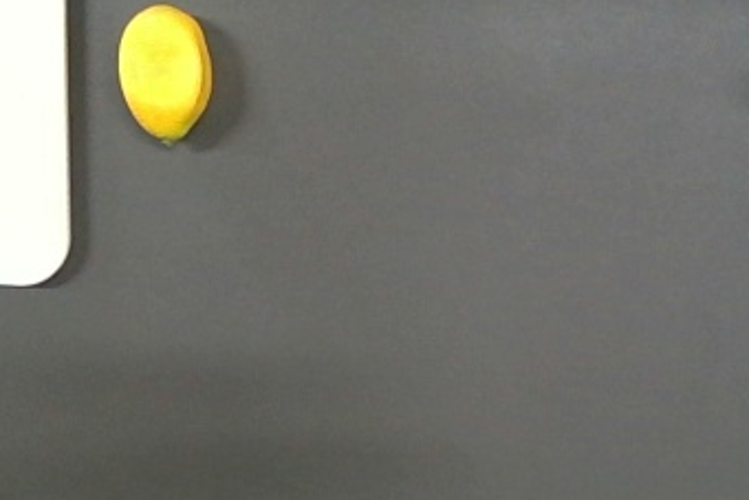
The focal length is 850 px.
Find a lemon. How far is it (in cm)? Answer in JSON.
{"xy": [164, 60], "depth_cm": 53.1}
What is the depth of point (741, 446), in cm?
61.4
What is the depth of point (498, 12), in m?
0.569
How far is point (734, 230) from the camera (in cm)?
59.1
